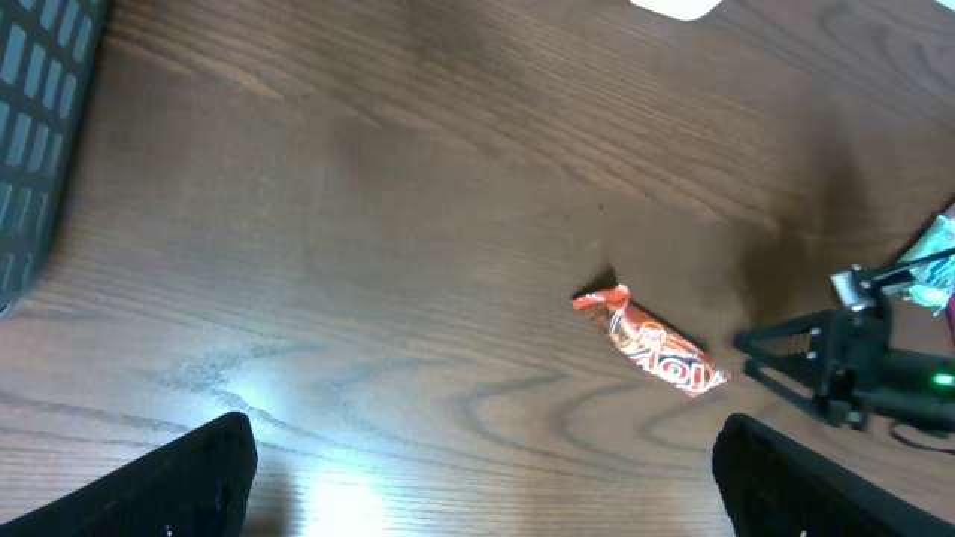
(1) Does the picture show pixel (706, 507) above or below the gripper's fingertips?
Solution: Below
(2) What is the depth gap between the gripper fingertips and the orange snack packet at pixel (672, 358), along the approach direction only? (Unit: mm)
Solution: 309 mm
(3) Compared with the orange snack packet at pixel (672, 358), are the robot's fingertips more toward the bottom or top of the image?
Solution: Bottom
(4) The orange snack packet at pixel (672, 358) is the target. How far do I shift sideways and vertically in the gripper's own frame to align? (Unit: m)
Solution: Right: 0.183 m, down: 0.209 m
